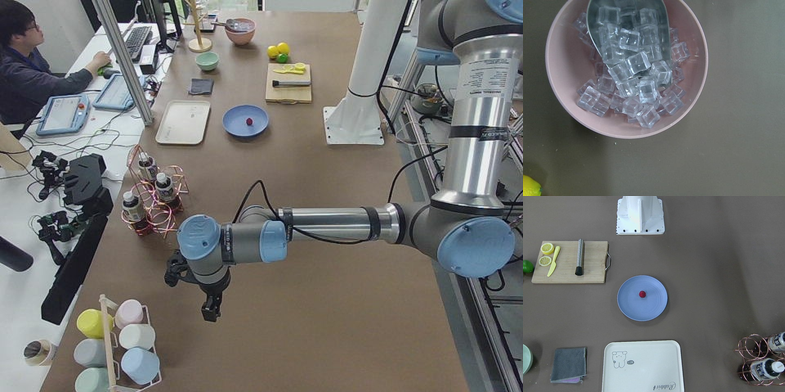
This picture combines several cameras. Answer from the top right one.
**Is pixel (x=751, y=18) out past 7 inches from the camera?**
yes

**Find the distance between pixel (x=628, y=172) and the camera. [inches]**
13.2 inches

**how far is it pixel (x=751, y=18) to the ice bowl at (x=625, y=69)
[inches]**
10.5 inches

